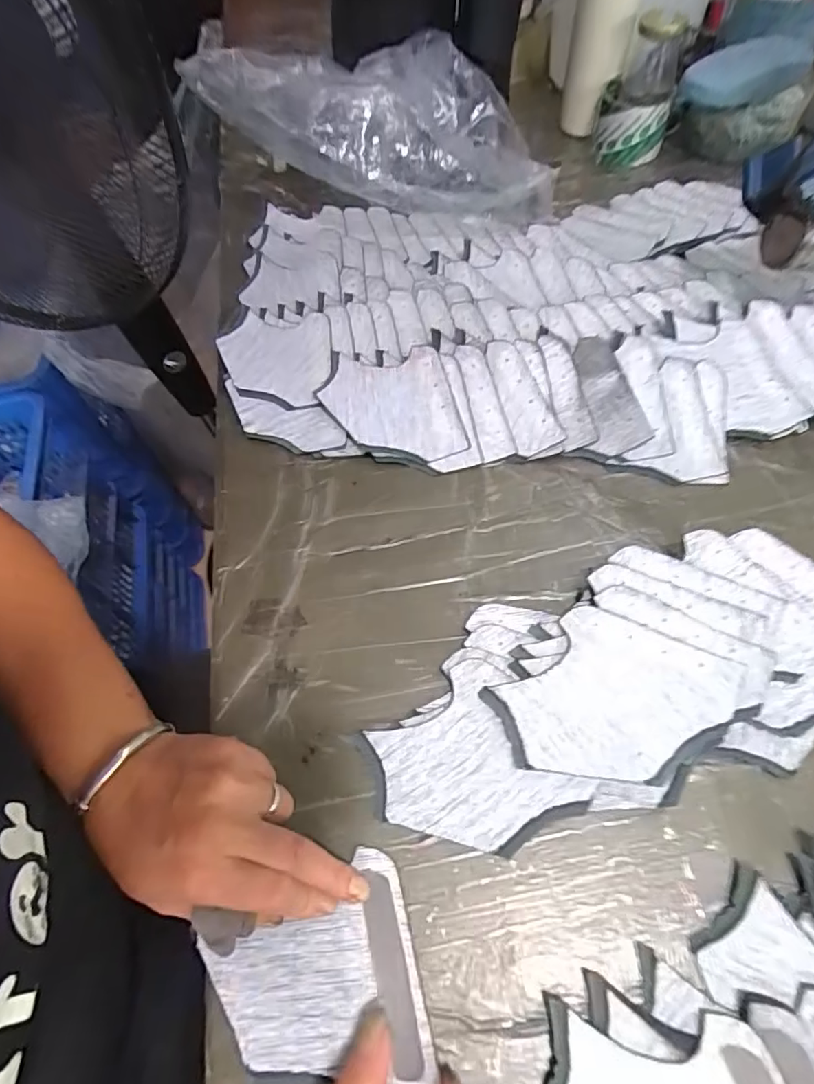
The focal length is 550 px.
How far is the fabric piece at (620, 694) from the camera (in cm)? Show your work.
Edge pixels: (495, 694), (740, 694)
Physical size ≈ 14.4 cm
Apparent size = 740 - 495 = 245 px
Depth = focal length × physical size / apparent size = 550 × 14.4 / 245 = 32.3 cm
